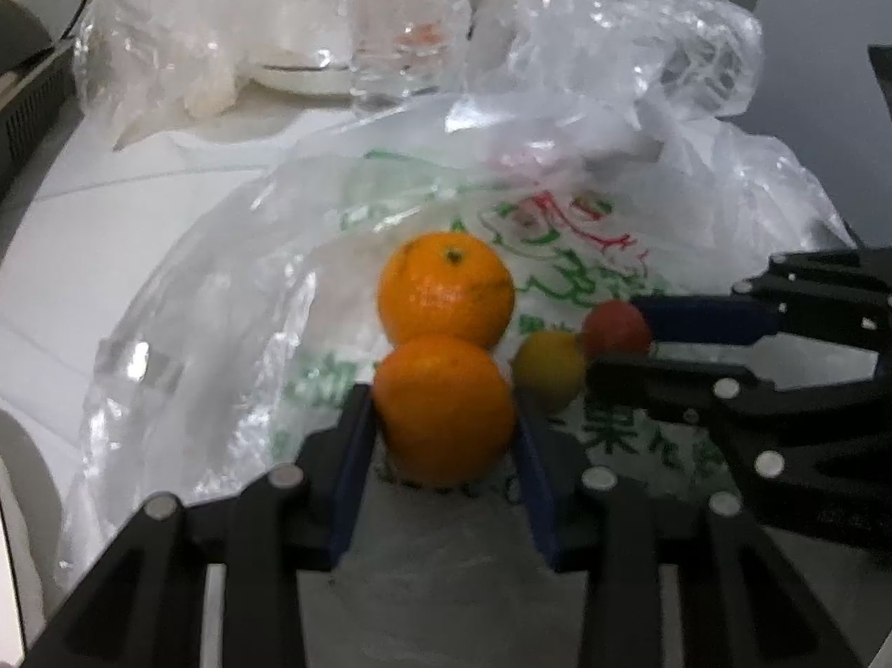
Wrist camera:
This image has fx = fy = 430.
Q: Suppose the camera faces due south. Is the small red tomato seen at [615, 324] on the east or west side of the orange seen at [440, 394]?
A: West
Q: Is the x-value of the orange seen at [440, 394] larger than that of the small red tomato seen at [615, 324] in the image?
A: No
